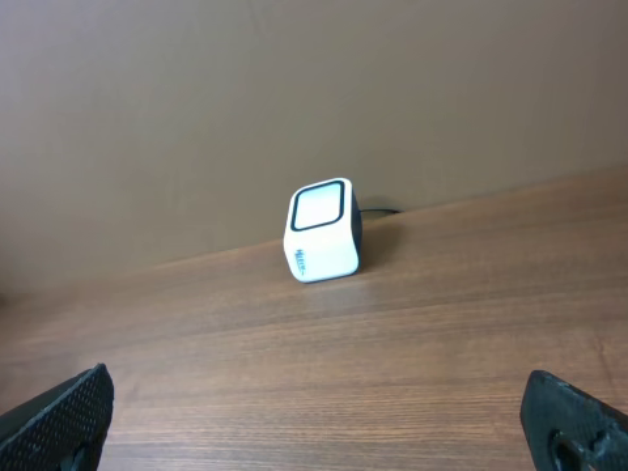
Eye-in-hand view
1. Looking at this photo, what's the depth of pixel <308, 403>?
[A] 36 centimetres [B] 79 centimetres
[A] 36 centimetres
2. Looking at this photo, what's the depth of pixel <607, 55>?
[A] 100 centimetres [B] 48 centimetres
[B] 48 centimetres
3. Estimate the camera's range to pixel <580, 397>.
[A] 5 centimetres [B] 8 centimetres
[B] 8 centimetres
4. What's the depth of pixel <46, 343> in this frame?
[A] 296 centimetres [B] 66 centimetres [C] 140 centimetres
[B] 66 centimetres
